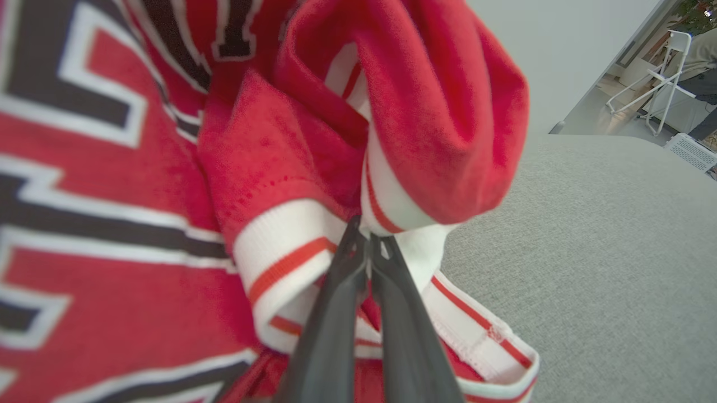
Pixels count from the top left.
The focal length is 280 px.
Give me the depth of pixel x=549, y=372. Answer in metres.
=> That's 0.135 m.
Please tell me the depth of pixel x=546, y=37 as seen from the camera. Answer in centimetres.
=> Approximately 61.9 cm.
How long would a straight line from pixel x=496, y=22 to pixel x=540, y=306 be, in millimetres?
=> Close to 586 mm.
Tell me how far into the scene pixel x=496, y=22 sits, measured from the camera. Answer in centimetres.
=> Maybe 53.5 cm.
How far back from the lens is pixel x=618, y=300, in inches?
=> 7.2 in from the camera.
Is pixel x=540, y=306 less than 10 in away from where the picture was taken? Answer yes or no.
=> yes
